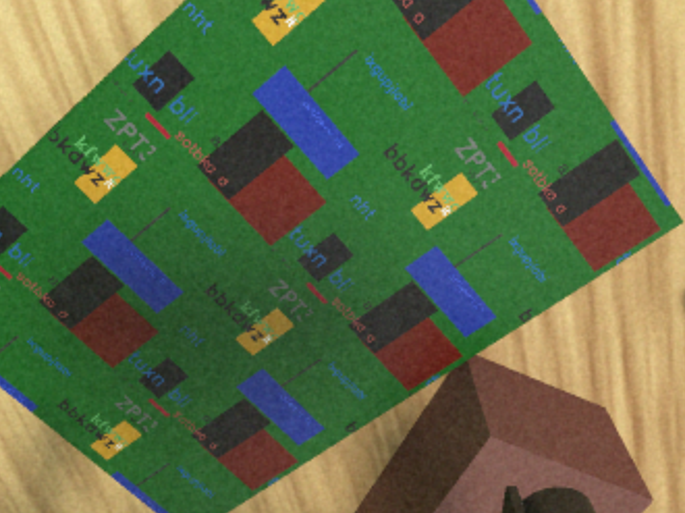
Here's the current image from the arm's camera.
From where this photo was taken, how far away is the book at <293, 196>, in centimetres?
approx. 20.7 cm
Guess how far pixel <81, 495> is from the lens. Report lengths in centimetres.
approx. 26.1 cm
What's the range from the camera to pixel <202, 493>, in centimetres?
approx. 25.0 cm
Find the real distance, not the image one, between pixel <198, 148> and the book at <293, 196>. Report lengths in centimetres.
approx. 2.7 cm
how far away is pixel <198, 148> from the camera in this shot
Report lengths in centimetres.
approx. 20.0 cm
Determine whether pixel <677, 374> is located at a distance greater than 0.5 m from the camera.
nope
